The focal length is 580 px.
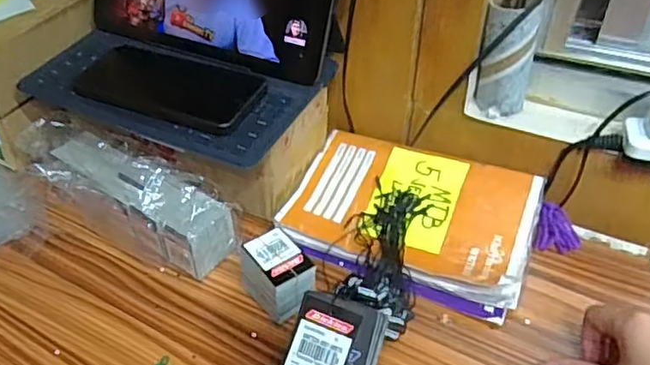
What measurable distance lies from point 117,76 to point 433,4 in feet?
1.027

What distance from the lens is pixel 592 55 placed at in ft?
1.768

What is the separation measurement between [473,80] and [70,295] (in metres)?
0.406

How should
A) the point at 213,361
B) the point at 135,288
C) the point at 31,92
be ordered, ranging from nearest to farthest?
the point at 213,361
the point at 135,288
the point at 31,92

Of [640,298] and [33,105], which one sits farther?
[33,105]

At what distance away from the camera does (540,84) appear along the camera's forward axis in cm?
55.7

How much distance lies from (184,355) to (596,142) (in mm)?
377

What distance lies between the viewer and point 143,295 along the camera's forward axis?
18.91 inches

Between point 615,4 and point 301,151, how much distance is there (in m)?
0.292

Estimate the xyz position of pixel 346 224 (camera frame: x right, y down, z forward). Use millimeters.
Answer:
(17, 37, 525)

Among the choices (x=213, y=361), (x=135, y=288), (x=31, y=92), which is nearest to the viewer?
(x=213, y=361)

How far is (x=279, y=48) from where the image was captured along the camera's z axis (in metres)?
0.514

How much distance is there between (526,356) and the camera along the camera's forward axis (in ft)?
1.476

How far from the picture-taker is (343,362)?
0.364 metres

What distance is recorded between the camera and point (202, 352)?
1.463 feet

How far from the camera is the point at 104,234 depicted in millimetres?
526

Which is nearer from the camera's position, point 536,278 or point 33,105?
point 536,278

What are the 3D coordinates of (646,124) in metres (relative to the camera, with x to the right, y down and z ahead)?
(0.249, -0.047, 0.495)

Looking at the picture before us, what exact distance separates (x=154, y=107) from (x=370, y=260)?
0.928 feet

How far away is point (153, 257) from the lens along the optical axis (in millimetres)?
510

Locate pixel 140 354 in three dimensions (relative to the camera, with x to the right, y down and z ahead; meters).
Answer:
(-0.145, 0.134, 0.440)

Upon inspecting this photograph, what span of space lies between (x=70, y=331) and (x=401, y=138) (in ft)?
1.176
